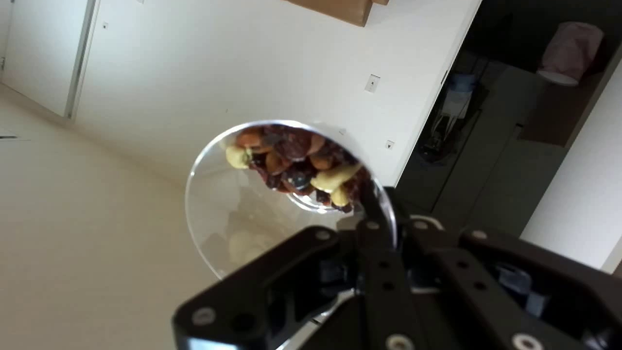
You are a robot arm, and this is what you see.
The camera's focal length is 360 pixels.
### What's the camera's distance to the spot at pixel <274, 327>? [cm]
~10.2 cm

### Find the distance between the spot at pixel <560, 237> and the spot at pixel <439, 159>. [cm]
~161.7 cm

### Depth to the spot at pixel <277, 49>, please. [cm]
~227.7 cm

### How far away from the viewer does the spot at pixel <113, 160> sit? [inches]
~98.4 in

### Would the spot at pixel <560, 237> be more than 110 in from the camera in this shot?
No

